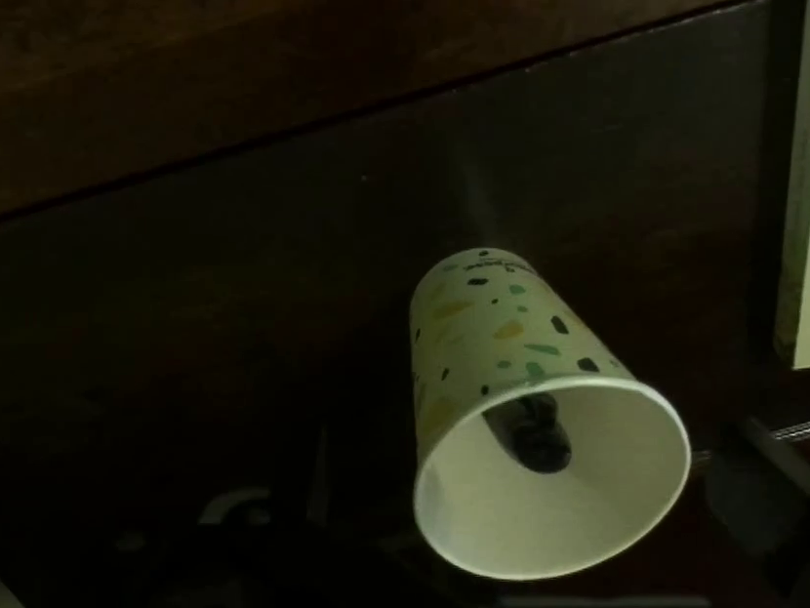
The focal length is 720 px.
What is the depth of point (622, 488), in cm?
25.0
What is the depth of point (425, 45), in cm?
24.9
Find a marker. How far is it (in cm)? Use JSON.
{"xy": [531, 436], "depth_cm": 19.3}
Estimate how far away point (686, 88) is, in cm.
26.8
